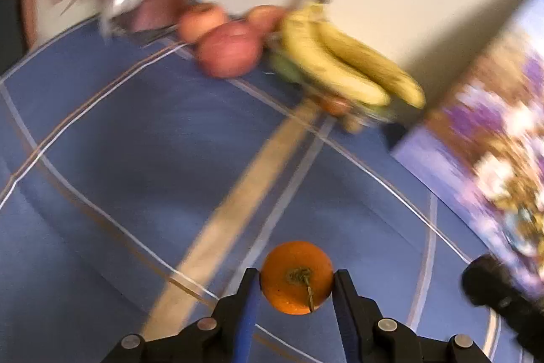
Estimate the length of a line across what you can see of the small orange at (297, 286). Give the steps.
Real span ≈ 3.4 cm
Opposite edges: (297, 240), (297, 315)
Apparent span = 315 − 240 = 75 px
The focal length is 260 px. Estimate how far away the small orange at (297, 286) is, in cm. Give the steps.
Distance = focal length × real span ÷ apparent span = 260 × 3.4 ÷ 75 = 11.8 cm
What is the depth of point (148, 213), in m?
0.19
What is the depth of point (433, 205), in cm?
35.3
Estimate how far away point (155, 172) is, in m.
0.21
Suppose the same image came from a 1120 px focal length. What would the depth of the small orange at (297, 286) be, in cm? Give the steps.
Distance = focal length × real span ÷ apparent span = 1120 × 3.4 ÷ 75 = 50.8 cm
